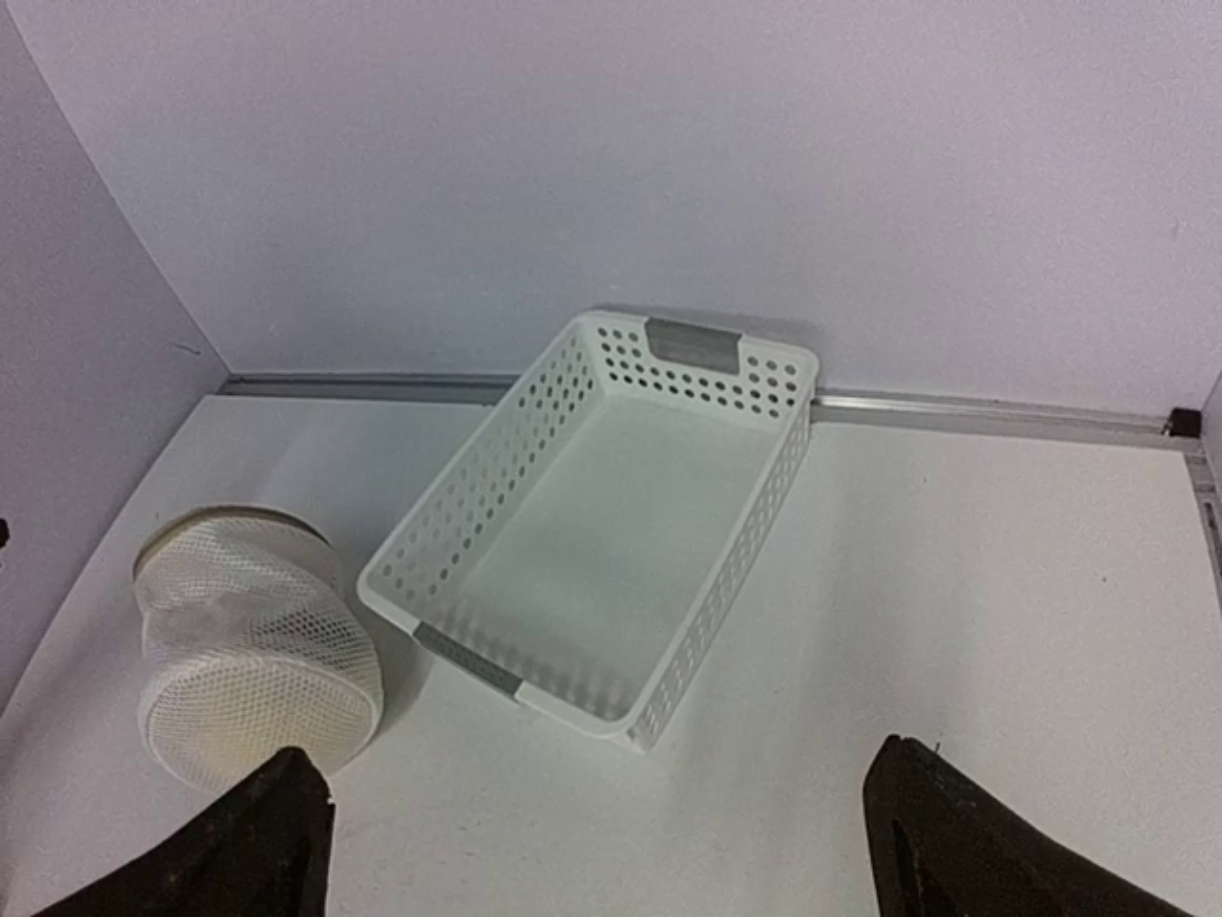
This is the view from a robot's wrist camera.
With the gripper opened to 0.13 m, will the basket near x=575, y=554 fit between the fingers? Return a boolean.
=> false
